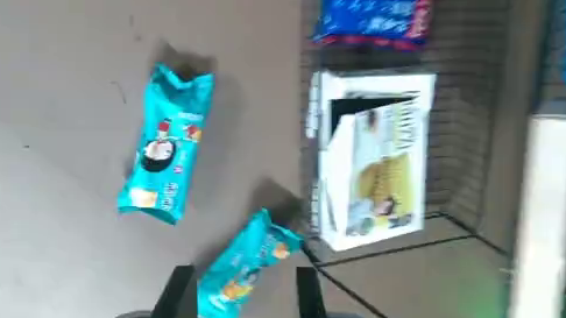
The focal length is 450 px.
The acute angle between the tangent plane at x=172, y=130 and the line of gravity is 89°.
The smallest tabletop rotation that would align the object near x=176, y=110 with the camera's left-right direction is 74°.
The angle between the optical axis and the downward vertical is 26°.
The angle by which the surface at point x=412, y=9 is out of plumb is 71°.
